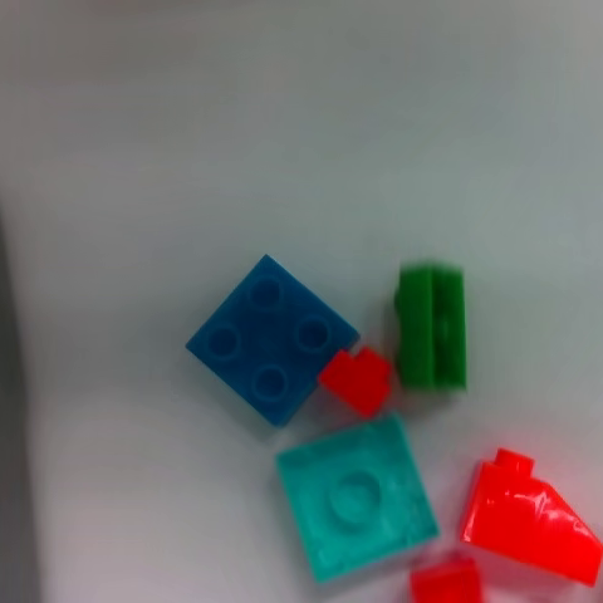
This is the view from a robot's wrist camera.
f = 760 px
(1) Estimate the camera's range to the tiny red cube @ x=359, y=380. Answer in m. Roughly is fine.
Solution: Its depth is about 0.18 m.
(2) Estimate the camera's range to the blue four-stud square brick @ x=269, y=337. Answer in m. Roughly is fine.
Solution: Its depth is about 0.19 m.
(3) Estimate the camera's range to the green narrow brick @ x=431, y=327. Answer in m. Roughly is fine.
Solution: Its depth is about 0.18 m.
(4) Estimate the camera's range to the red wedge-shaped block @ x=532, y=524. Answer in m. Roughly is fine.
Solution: Its depth is about 0.17 m.
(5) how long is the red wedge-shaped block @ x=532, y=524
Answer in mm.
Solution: Roughly 30 mm at its longest.
